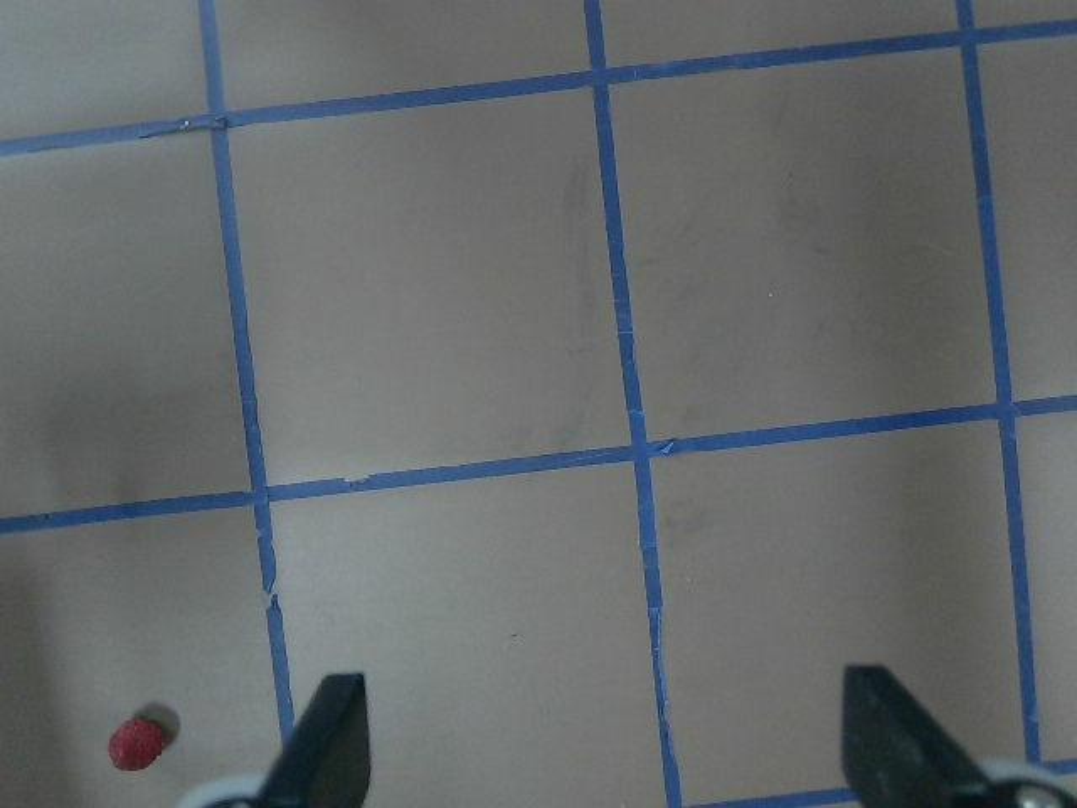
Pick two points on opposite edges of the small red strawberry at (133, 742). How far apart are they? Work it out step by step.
Real span ≈ 2.8 cm
Opposite edges: (119, 728), (152, 760)
Span in pixels = √((152 − 119)² + (760 − 728)²) = 46 px
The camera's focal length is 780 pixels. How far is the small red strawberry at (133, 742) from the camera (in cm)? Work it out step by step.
Distance = focal length × real span ÷ span in pixels = 780 × 2.8 ÷ 46 = 47.5 cm
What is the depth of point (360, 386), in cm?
49.5
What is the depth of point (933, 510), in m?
0.503
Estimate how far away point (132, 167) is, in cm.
48.9
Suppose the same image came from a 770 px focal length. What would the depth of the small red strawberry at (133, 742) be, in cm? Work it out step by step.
Distance = focal length × real span ÷ span in pixels = 770 × 2.8 ÷ 46 = 46.9 cm
